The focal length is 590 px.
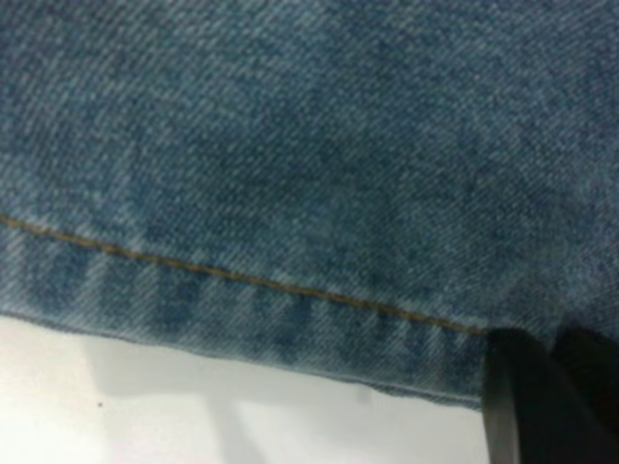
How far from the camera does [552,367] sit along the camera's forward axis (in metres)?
0.105

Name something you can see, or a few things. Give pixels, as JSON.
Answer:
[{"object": "stitched hem", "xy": [242, 300]}]

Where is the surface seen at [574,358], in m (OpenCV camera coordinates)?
(0.047, 0.022, 0.110)

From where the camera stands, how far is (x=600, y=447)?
0.277 feet

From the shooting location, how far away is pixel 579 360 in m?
0.109

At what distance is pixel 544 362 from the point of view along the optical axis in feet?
0.352

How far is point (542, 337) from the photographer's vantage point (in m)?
0.114

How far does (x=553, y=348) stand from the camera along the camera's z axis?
114mm

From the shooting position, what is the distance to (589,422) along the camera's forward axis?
0.295ft

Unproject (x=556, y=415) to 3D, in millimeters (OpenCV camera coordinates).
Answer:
(37, 28, 93)

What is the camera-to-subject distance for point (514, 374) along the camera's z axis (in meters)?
0.106
